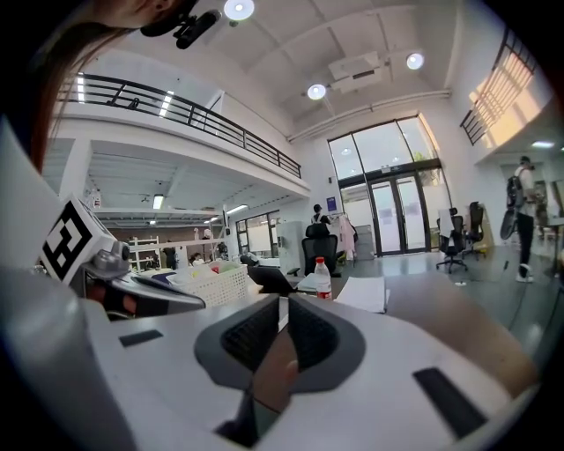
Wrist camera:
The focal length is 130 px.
Quick one: pixel (x=322, y=269) or pixel (x=261, y=145), which is farther out from the camera? Pixel (x=261, y=145).
Camera-to-pixel (x=211, y=149) range? ~1.75 m.
Depth ordering question: pixel (x=385, y=279) in front of pixel (x=381, y=243) relative to the camera? True or false? True.
